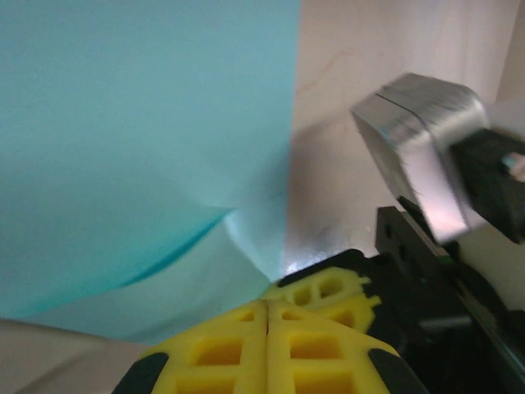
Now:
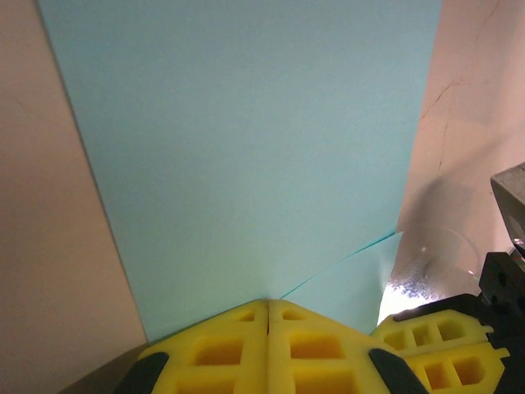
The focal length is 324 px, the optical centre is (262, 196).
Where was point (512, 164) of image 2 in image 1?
[426, 135]
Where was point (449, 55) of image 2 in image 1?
[330, 24]
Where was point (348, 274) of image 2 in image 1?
[256, 234]
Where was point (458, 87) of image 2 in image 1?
[348, 56]
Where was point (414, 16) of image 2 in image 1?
out of view
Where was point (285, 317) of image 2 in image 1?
on the gripper
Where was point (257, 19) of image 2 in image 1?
out of view
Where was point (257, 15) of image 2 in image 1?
out of view
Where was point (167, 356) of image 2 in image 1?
on the gripper
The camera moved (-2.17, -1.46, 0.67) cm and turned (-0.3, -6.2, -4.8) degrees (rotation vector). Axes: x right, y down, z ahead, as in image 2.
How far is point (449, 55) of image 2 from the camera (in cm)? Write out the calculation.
Match in image 1: (330, 24)
Lens distortion: small
Without the rotation = (330, 24) rotated by (0.3, 6.2, 4.8) degrees = (383, 24)
Disparity in x = 383 - 449 = -66 px
Pixels from centre = 383 - 262 = 121 px
Depth = (focal length * move right - pixels from centre * move ahead) / disparity = (324 * (-2.17) - 121 * 0.67) / (-66) = (-703.08 - 81.07) / (-66) = -784.15 / (-66) = 11.9 cm
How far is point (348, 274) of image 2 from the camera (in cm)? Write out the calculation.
Match in image 1: (256, 234)
Lens distortion: small
Without the rotation = (256, 234) rotated by (0.3, 6.2, 4.8) degrees = (288, 233)
Disparity in x = 288 - 348 = -60 px
Pixels from centre = 288 - 262 = 26 px
Depth = (focal length * move right - pixels from centre * move ahead) / disparity = (324 * (-2.17) - 26 * 0.67) / (-60) = (-703.08 - 17.42) / (-60) = -720.5 / (-60) = 12.0 cm
